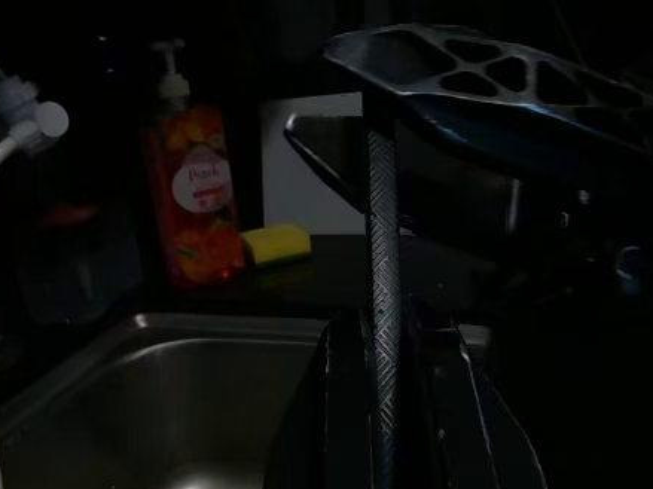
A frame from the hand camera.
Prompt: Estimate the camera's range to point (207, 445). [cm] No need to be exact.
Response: 62

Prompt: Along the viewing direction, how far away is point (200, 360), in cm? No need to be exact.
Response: 61

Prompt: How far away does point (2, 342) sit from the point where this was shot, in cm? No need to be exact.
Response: 54

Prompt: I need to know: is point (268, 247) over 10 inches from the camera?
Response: yes

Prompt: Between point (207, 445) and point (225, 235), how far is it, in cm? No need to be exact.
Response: 22

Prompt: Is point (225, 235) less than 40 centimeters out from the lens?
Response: no

